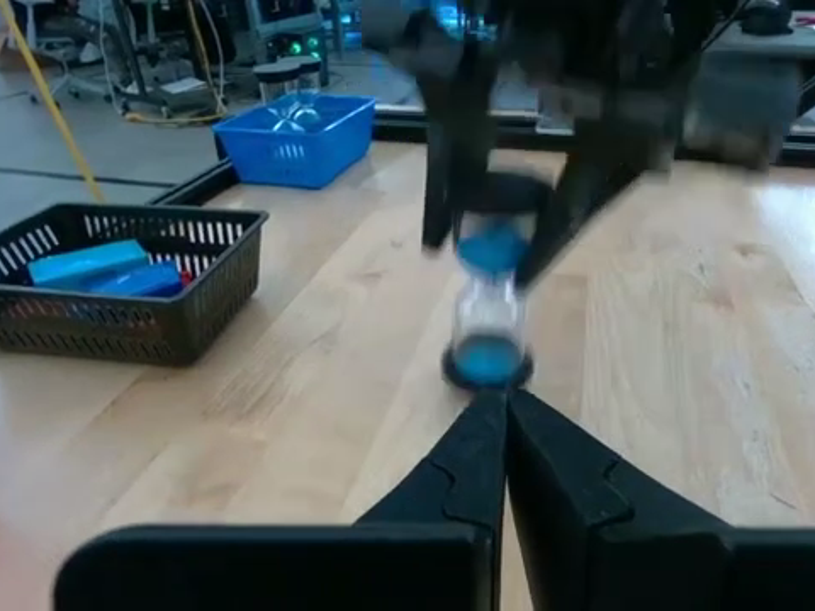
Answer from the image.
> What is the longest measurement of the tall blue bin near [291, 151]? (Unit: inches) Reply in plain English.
The estimated length of the tall blue bin near [291, 151] is 6.0 in.
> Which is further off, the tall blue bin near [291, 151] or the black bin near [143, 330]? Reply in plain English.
Between the black bin near [143, 330] and the tall blue bin near [291, 151], the one that lies farther from the camera is the tall blue bin.
